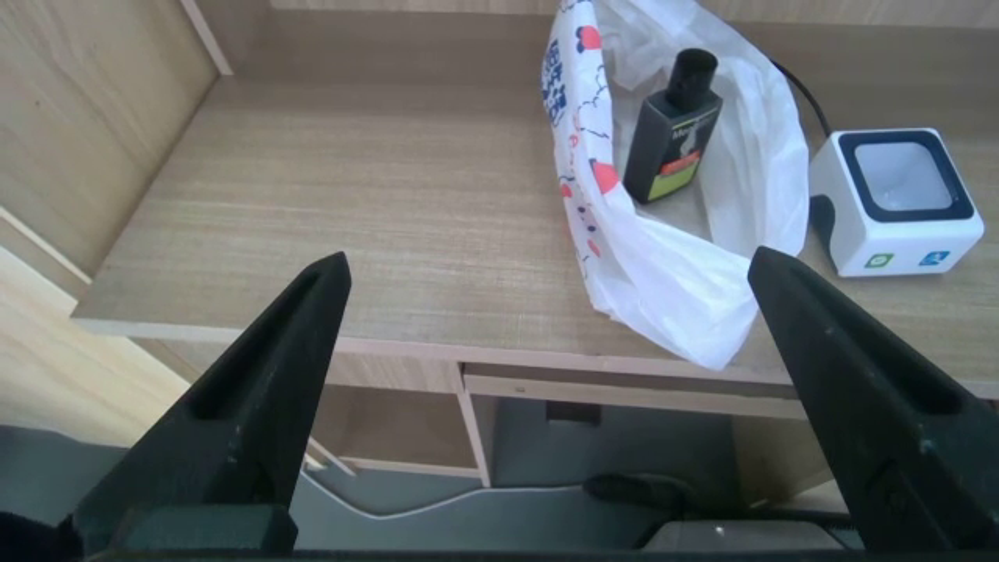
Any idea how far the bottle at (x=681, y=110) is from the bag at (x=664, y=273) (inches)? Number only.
5.6
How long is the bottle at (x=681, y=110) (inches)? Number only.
4.9
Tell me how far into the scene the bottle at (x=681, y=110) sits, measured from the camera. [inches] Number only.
14.4
